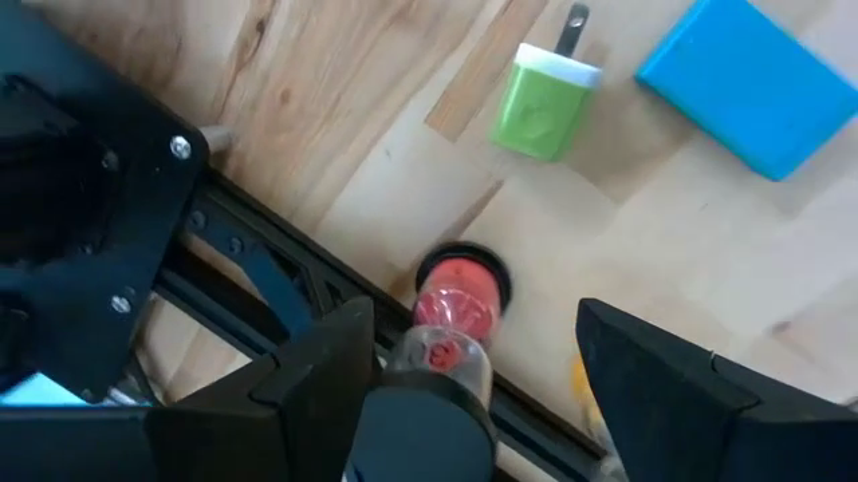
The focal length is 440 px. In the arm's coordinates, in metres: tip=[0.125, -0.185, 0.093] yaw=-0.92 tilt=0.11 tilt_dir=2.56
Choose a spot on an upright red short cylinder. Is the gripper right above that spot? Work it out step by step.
Upright red short cylinder: pixel (453, 305)
Going straight down, the gripper lands at: (475, 208)
Offset right in the image ≈ -0.007 m
Offset up in the image ≈ -0.027 m
Image right, in the arm's axes = (cos(yaw), sin(yaw)) = (cos(-0.92), sin(-0.92)) = (0.606, -0.796)
Image up, in the arm's axes = (-sin(yaw), cos(yaw)) = (0.796, 0.606)
Move = offset right · image right + offset up · image up = -0.007 · (0.606, -0.796) + (-0.027) · (0.796, 0.606) = (-0.026, -0.011) m
Target = tip + move = (0.125, -0.185) + (-0.026, -0.011) = (0.099, -0.196) m
Length of the move = √((-0.026)² + (-0.011)²) = 0.028 m
Lined up (within 0.02 m)? 0.028 ≥ 0.02, so no
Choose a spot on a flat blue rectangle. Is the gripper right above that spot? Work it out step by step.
Flat blue rectangle: pixel (751, 81)
Going straight down, the gripper lands at: (475, 208)
Offset right in the image ≈ 0.090 m
Offset up in the image ≈ 0.055 m
Image right, in the arm's axes = (cos(yaw), sin(yaw)) = (cos(-0.92), sin(-0.92)) = (0.606, -0.796)
Image up, in the arm's axes = (-sin(yaw), cos(yaw)) = (0.796, 0.606)
Move = offset right · image right + offset up · image up = 0.090 · (0.606, -0.796) + 0.055 · (0.796, 0.606) = (0.098, -0.038) m
Target = tip + move = (0.125, -0.185) + (0.098, -0.038) = (0.223, -0.223) m
Length of the move = √(0.098² + (-0.038)²) = 0.105 m
Lined up (within 0.02 m)? 0.105 ≥ 0.02, so no
